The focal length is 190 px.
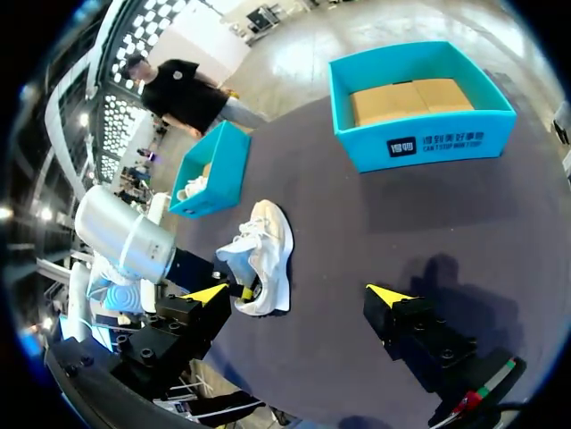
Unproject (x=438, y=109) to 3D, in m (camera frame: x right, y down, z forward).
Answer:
(0.351, -0.276, 0.309)

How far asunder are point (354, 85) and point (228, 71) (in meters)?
5.67

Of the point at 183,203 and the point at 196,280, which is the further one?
the point at 183,203

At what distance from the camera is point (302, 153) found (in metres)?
0.52

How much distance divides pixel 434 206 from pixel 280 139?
504 millimetres

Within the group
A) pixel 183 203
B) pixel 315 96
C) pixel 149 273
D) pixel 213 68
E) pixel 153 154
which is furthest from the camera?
pixel 153 154

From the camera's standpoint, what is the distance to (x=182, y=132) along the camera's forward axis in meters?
4.39

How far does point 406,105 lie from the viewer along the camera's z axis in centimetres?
36.5

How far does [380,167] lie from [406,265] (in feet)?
0.69

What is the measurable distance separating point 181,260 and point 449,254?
1.553 ft

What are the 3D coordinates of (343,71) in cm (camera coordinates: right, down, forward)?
(12.5, -41.4, 39.2)

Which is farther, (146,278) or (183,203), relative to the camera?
(183,203)

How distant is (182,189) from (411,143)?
0.90 metres

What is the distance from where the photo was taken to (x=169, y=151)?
4.57m

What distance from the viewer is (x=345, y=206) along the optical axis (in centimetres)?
40.4

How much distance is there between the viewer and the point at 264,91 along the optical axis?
2522 millimetres

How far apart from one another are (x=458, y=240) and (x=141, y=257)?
539mm

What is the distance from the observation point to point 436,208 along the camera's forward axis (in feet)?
0.95

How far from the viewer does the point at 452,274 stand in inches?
9.60

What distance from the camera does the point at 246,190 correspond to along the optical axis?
0.61m

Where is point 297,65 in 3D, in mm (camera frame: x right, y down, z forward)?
(-9, -2501, 2297)

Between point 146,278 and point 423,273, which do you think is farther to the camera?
point 423,273

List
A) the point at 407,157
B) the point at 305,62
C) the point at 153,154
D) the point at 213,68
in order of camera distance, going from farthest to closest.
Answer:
the point at 153,154 → the point at 213,68 → the point at 305,62 → the point at 407,157
